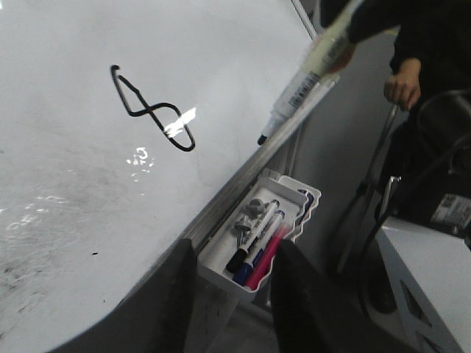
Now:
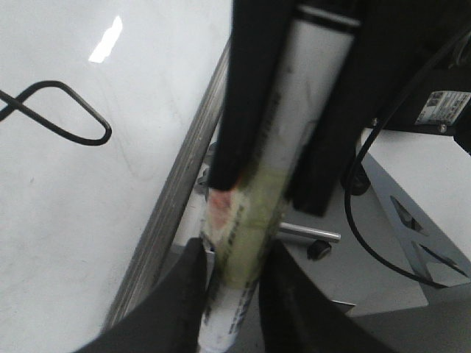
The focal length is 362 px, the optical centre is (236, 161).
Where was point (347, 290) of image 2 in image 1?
out of view
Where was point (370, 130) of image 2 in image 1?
[387, 211]
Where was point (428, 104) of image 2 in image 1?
[443, 204]
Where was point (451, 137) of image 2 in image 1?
[462, 240]
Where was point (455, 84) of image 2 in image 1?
[465, 190]
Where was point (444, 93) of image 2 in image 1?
[457, 197]
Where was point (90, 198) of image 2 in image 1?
[167, 181]
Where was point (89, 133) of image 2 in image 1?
[178, 142]
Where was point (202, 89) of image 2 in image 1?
hidden
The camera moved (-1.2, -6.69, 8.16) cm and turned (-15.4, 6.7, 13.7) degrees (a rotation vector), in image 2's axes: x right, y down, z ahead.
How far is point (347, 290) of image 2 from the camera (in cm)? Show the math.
Match in image 1: out of view, so can't triangulate
Estimated depth ~ 107.9 cm
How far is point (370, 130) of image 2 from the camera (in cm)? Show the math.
Match in image 1: (387, 211)
Lens distortion: small
Corrected for the turn = (387, 211) rotated by (15.4, -6.7, -13.7) degrees = (337, 83)
Parallax in y = 83 - 130 = -47 px
Pixels from centre = 83 - 161 = -78 px
Depth = (focal length * move down - pixels from centre * move ahead) / parallax = (362 * (-6.69) - (-78) * 8.16) / (-47) = (-2421.78 - (-636.48)) / (-47) = -1785.3 / (-47) = 38.0 cm
